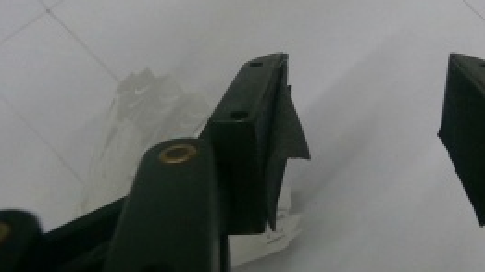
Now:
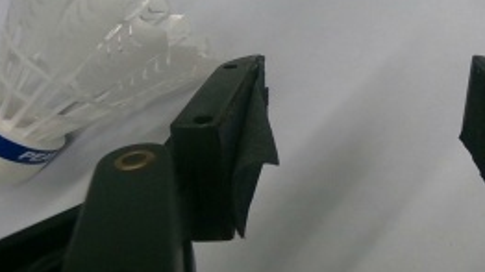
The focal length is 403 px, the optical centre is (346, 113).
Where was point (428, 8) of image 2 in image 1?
out of view
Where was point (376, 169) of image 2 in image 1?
out of view
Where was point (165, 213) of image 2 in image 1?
on the gripper
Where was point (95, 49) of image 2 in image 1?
hidden
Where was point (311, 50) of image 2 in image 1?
[387, 180]
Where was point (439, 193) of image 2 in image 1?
out of view
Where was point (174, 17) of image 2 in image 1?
hidden
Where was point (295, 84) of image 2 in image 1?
[370, 219]
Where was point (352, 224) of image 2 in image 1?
out of view
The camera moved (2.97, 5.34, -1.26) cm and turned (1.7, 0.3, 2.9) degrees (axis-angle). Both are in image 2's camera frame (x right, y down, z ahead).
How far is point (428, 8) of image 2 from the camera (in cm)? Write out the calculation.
Same point in image 1: out of view, so can't triangulate
Depth by eye: about 17.3 cm
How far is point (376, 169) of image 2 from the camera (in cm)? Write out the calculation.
Same point in image 1: out of view, so can't triangulate
Depth by eye: about 15.2 cm
